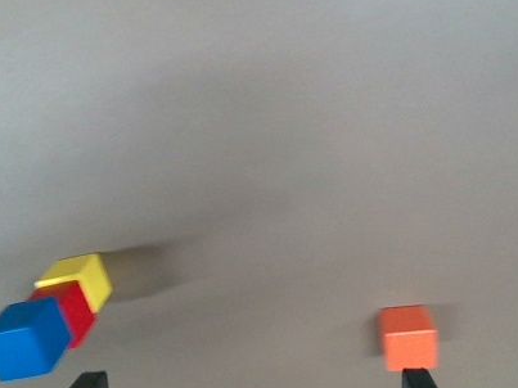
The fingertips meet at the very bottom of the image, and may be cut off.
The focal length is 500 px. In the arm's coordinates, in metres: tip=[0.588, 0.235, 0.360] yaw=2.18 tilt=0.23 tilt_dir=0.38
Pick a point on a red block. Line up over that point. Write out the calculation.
Red block: pixel (73, 310)
Where the gripper would land: (292, 134)
Offset right in the picture ≈ -0.212 m
Offset up in the picture ≈ -0.156 m
Picture right, in the arm's axes = (cos(yaw), sin(yaw)) = (cos(2.18), sin(2.18)) = (-0.572, 0.820)
Picture up, in the arm's axes = (-sin(yaw), cos(yaw)) = (-0.820, -0.572)
Move = offset right × picture right + offset up × picture up = -0.212 × (-0.572, 0.820) + (-0.156) × (-0.820, -0.572) = (0.249, -0.085) m
New position = tip + move = (0.588, 0.235) + (0.249, -0.085) = (0.837, 0.150) m
Length of the move = √(0.249² + (-0.085)²) = 0.263 m
Lined up to begin with (within 0.02 m)? 0.263 ≥ 0.02, so no
